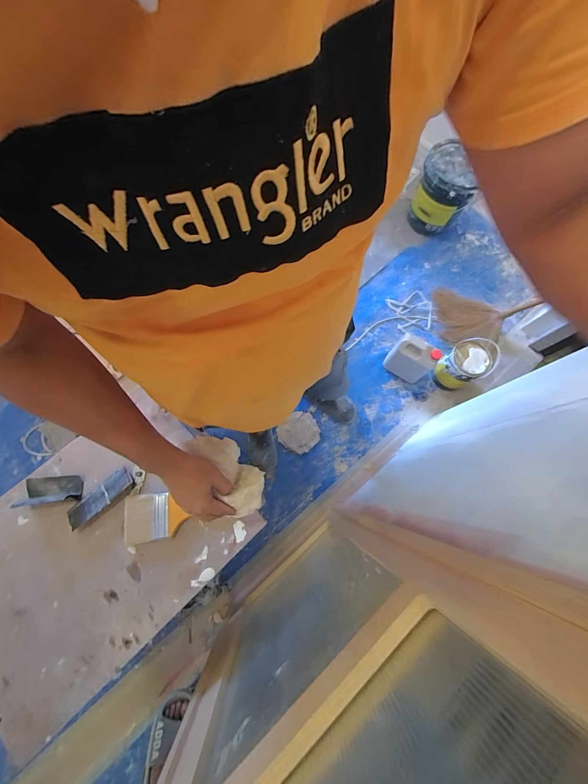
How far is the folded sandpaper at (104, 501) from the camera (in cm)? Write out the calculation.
Endpoints: (68, 522), (132, 474)
Physical size ≈ 17.1 cm
Size in the image = sqrt((132 - 68)^2 + (522 - 474)^2) = 80 px
Focal length ≈ 300 px
Depth = focal length * physical size / size in the image = 300 * 17.1 / 80 = 64.1 cm
